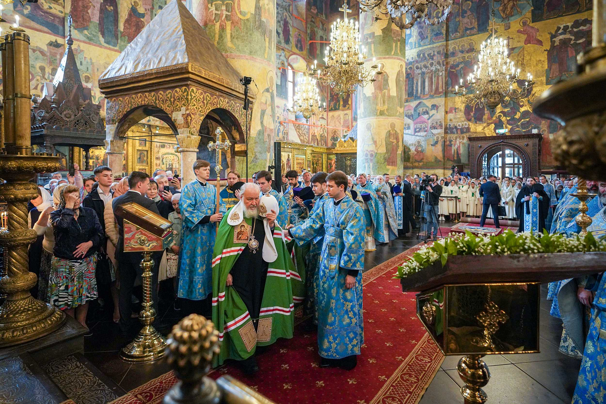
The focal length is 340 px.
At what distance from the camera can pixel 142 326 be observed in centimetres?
410

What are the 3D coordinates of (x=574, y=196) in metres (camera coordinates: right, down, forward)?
(2.83, -0.05, 3.50)

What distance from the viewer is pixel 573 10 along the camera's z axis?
18109 mm

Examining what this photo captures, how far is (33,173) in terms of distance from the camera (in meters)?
2.39

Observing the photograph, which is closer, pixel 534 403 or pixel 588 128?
pixel 588 128

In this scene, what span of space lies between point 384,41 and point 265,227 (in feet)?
40.5

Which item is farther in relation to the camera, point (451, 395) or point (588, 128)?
point (451, 395)

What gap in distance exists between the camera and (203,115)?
5.61 meters

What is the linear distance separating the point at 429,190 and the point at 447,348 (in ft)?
28.1

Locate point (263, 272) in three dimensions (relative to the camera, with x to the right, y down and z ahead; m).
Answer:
(-0.40, 0.73, 3.46)

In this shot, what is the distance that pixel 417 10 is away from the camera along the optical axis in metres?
6.64

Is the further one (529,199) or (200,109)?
(529,199)

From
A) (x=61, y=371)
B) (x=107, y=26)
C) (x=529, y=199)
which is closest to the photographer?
(x=61, y=371)

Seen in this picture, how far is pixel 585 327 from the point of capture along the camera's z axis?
9.82 ft

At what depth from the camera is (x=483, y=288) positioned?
5.18 feet

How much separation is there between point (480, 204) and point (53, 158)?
1610 centimetres

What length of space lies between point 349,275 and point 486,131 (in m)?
20.5

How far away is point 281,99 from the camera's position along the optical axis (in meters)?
22.1

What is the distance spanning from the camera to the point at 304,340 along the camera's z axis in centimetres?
391

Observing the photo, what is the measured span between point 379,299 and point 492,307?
12.2 ft

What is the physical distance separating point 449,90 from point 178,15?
63.3 feet

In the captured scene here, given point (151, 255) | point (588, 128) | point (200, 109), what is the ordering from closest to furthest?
point (588, 128)
point (151, 255)
point (200, 109)

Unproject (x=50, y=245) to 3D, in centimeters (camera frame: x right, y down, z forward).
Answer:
(-276, 48, 366)
